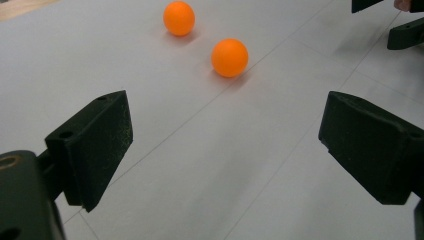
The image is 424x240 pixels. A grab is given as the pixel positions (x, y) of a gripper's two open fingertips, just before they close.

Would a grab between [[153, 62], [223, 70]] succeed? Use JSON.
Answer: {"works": false, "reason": "finger_hits_object"}

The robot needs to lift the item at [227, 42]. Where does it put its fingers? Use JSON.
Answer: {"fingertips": [[192, 65], [263, 71]]}

